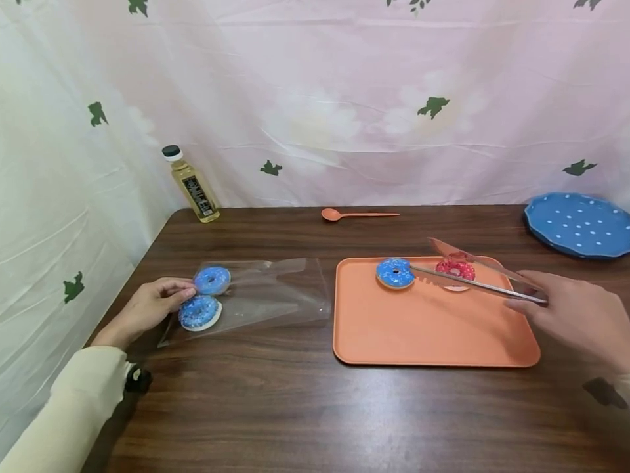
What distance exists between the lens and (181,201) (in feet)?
2.62

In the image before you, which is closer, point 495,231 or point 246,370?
point 246,370

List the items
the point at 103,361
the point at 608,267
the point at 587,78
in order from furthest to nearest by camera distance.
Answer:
the point at 608,267, the point at 587,78, the point at 103,361

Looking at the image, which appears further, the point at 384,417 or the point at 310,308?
the point at 310,308

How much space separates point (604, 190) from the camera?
0.59 m

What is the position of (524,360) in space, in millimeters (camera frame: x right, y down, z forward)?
(301, 197, 417)

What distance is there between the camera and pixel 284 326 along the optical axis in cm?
51.5

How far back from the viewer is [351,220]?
26.82 inches

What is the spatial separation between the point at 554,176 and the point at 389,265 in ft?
1.39

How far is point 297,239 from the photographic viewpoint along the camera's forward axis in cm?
65.7

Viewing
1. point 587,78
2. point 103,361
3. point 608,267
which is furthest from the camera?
point 608,267

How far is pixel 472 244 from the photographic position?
0.59 m

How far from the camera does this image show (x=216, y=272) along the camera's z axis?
1.901 feet

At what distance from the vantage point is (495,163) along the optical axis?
1.971 ft

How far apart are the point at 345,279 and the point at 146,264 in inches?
16.64

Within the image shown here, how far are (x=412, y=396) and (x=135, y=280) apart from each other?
55.9cm

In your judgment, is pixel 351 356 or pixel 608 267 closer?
pixel 351 356

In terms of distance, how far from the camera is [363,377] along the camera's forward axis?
0.44 metres

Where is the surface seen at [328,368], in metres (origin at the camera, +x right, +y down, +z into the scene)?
(0.021, 0.222, 0.458)

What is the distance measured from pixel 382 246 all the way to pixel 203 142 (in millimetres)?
432

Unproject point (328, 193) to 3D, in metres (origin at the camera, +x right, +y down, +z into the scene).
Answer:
(0.031, -0.107, 0.683)

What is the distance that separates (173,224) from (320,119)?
45.2cm

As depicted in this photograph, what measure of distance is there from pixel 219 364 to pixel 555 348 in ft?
1.65
